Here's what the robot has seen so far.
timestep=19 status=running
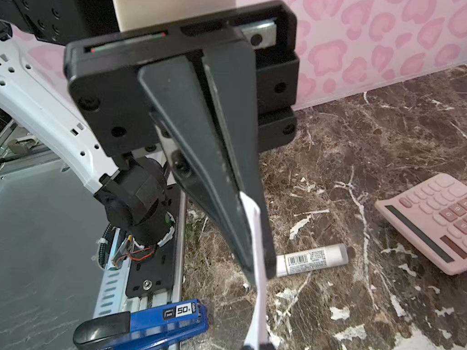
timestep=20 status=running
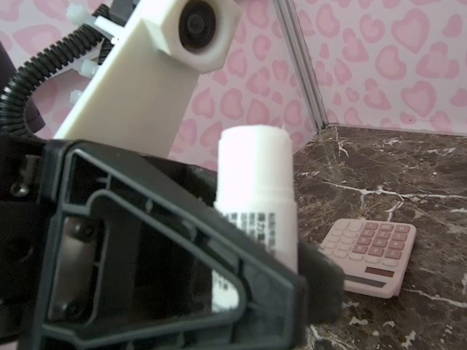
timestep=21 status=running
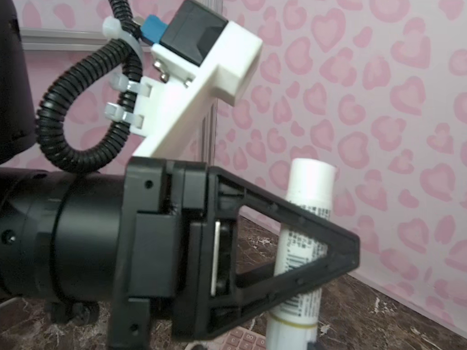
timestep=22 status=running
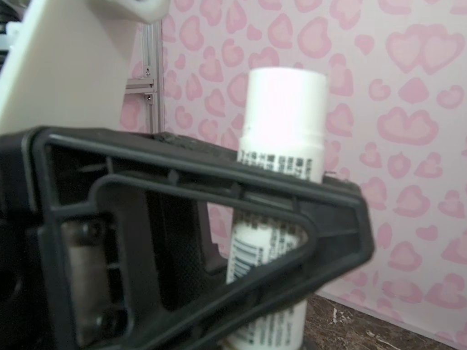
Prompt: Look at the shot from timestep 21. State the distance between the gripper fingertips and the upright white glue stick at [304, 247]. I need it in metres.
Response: About 0.06 meters straight-line.

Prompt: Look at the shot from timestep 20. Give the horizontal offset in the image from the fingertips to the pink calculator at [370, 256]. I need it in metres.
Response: That's 0.15 meters to the right.

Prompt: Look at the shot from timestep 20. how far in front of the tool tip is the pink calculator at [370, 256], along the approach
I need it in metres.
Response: 0.24 meters more.

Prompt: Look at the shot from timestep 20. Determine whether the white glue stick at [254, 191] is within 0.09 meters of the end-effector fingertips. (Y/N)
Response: Y.

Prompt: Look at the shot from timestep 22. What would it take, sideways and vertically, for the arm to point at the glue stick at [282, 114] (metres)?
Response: Translate 0.01 meters to the right and 0.06 meters up.

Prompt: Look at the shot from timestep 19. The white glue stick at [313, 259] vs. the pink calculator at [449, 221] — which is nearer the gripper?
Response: My pick is the white glue stick.

